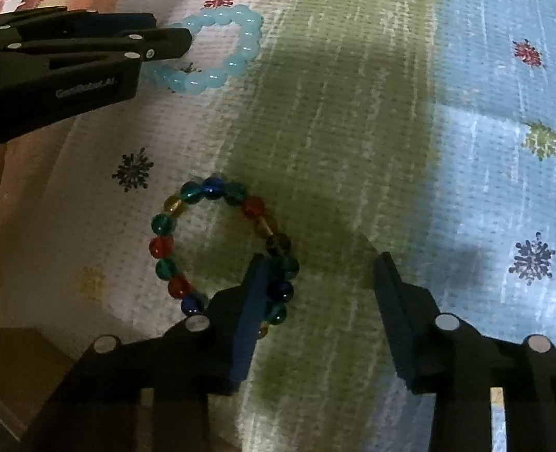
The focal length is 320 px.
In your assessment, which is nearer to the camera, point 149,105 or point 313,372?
point 313,372

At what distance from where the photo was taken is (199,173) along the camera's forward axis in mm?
136

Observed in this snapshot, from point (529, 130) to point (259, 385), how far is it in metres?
0.168

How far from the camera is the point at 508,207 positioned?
0.360 feet

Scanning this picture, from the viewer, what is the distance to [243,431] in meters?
0.116

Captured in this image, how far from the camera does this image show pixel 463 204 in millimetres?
114

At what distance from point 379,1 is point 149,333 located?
20.5cm

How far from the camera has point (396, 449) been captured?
102mm

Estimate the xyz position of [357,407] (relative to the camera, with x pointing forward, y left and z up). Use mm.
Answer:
(109, -29, -73)

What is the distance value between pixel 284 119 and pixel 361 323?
9.1 centimetres

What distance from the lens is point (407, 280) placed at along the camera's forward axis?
11.5 cm

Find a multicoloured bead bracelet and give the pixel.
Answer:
(221,251)

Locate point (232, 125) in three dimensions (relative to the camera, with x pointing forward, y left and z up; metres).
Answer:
(0.138, 0.021, 0.045)

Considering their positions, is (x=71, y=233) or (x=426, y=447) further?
(x=71, y=233)

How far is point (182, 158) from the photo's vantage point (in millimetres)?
139

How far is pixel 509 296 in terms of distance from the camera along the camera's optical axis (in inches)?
4.11

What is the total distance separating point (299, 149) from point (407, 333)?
86mm

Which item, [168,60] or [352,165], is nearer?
[352,165]
